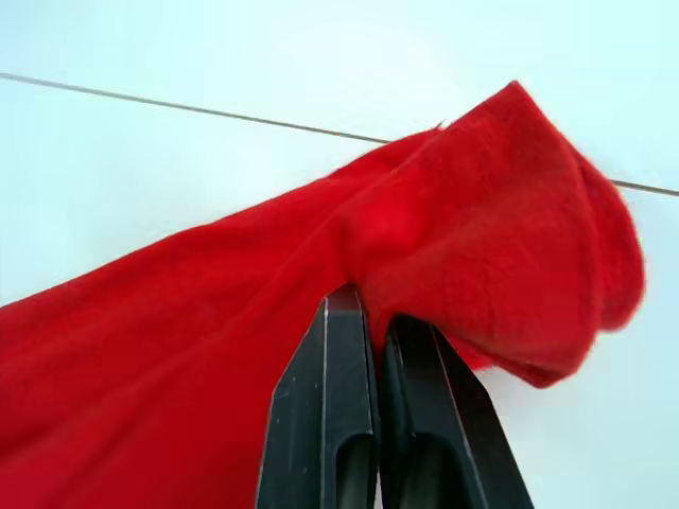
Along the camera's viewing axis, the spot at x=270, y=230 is 15.7 cm out.
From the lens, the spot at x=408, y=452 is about 5.8 cm away.
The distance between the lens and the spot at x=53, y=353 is 16.7 cm.
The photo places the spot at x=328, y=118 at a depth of 19.5 cm.
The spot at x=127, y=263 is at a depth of 17.5 cm.
